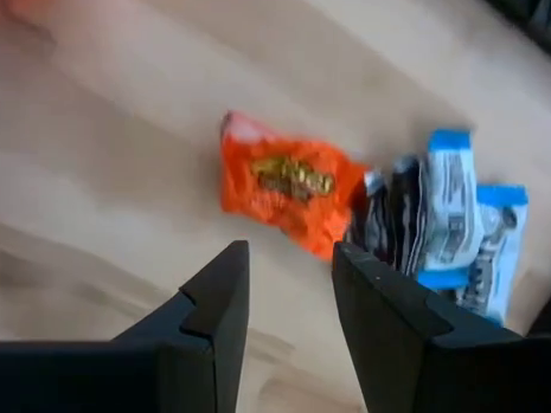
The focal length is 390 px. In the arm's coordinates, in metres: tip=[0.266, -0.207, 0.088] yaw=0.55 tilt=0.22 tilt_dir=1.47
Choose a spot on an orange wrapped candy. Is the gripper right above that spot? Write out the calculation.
Orange wrapped candy: pixel (284, 189)
Going straight down, the gripper lands at: (264, 205)
Error right in the image ≈ 0.010 m
Error up in the image ≈ 0.007 m
Image right, in the arm's axes = (cos(yaw), sin(yaw)) = (cos(0.55), sin(0.55)) = (0.853, 0.523)
Image up, in the arm's axes = (-sin(yaw), cos(yaw)) = (-0.523, 0.853)
Move = error right × image right + error up × image up = 0.010 × (0.853, 0.523) + 0.007 × (-0.523, 0.853) = (0.005, 0.011) m
New position = tip + move = (0.266, -0.207) + (0.005, 0.011) = (0.271, -0.196) m
Distance to move = √(0.005² + 0.011²) = 0.012 m
Lined up (within 0.02 m)? 0.012 < 0.02, so yes
